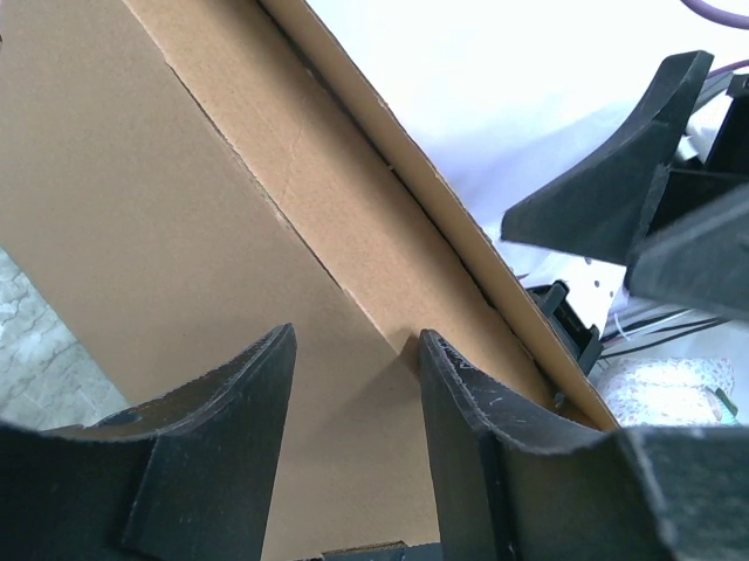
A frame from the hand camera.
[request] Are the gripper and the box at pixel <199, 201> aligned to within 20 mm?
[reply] No.
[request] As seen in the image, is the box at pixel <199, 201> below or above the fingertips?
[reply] Above.
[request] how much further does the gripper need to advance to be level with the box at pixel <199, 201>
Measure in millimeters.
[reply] 24
